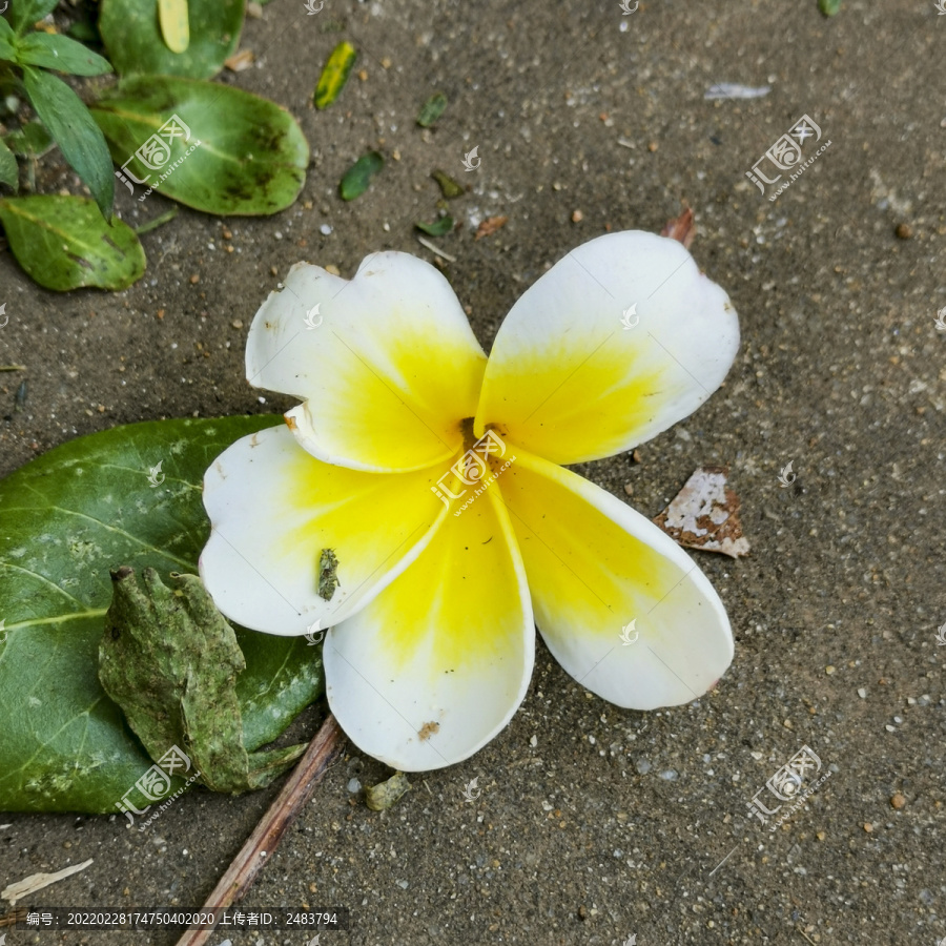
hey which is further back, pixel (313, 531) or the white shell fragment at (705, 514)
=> the white shell fragment at (705, 514)
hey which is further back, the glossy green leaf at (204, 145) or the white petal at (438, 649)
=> the glossy green leaf
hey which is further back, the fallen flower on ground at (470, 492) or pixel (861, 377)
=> pixel (861, 377)
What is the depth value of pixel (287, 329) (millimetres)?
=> 157 mm
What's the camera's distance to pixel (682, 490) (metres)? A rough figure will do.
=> 0.19 m
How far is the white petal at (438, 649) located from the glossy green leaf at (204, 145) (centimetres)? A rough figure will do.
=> 8 cm
